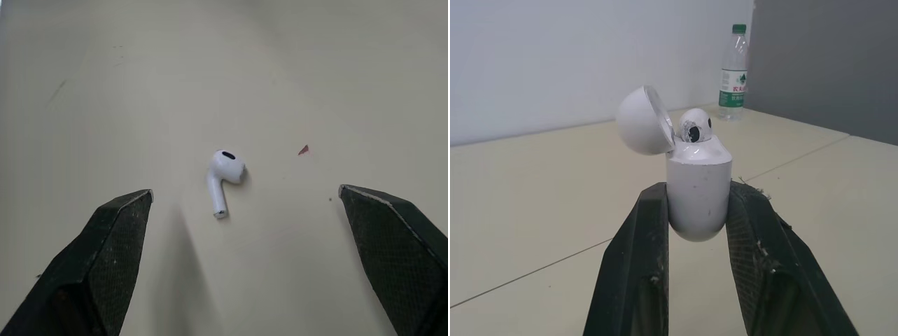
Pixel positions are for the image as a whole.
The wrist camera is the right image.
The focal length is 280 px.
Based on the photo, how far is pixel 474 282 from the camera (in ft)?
0.75

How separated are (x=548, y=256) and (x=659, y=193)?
22.3 cm

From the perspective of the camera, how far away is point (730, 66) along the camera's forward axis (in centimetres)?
67.2

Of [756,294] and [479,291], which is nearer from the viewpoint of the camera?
[756,294]

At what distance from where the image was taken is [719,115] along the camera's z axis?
724 millimetres

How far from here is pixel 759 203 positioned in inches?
3.00

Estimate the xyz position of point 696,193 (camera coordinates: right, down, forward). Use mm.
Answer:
(6, 7, 80)

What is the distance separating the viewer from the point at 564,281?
23.0 cm

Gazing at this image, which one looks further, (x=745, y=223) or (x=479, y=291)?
(x=479, y=291)

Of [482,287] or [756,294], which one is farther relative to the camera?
[482,287]

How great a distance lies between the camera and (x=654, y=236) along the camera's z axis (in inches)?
2.61

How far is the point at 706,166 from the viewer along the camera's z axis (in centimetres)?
7.7

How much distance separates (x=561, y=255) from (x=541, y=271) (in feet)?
0.07

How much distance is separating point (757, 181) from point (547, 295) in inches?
11.93

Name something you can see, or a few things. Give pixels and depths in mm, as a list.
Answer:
- case (696,189): 79 mm

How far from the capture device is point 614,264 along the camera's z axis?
0.06 meters

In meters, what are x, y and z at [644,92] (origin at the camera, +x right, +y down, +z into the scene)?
(-0.008, -0.021, 0.077)

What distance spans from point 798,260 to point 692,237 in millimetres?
32
